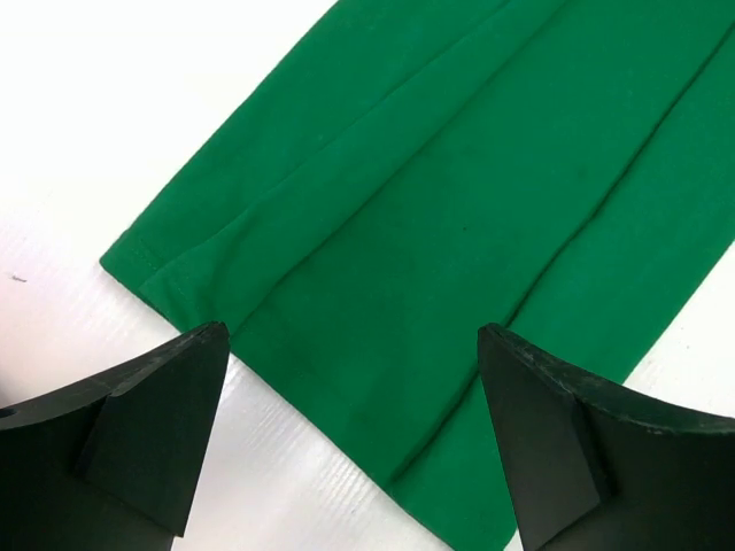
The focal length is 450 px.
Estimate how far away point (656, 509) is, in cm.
6.1
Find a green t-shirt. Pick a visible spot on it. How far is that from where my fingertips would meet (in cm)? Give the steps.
Where the fingertips would meet: at (353, 331), depth ≈ 14.9 cm
Green t-shirt: at (450, 167), depth ≈ 23.2 cm
Ahead = object depth - fingertip depth = 23.2 - 14.9 = 8.3 cm
Right of the fingertips ≈ 4.7 cm
Down from the fingertips ≈ -7.6 cm
Distance = √(ahead² + right² + down²) = √(8.3² + 4.7² + (-7.6)²) = 12.2 cm
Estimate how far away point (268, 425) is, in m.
0.227
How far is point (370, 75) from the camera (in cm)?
22.4
